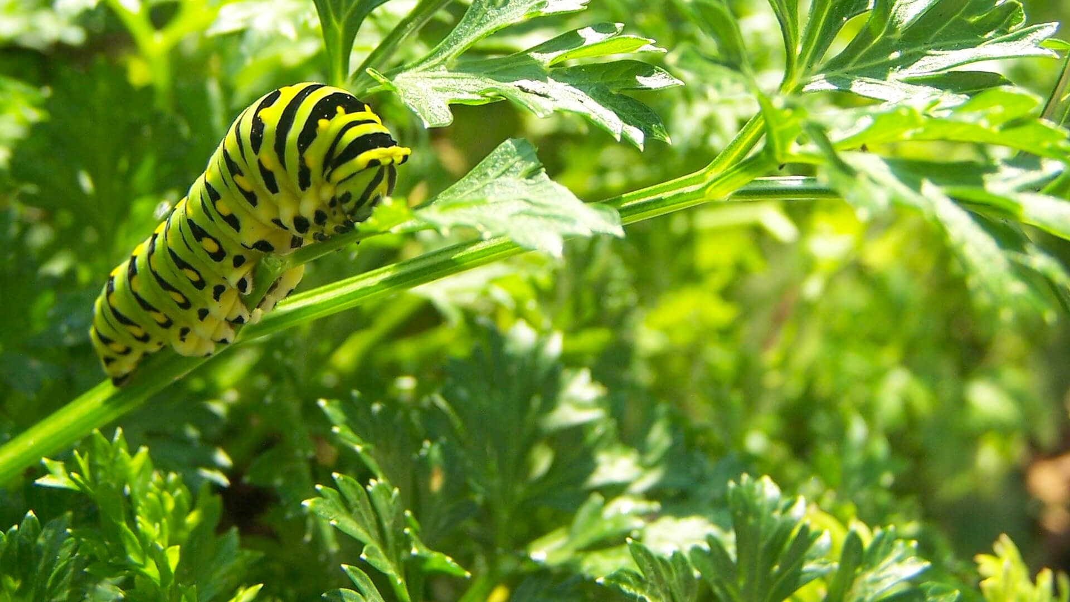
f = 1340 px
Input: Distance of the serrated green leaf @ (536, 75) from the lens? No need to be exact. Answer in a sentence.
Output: The serrated green leaf @ (536, 75) is at a depth of 13 cm.
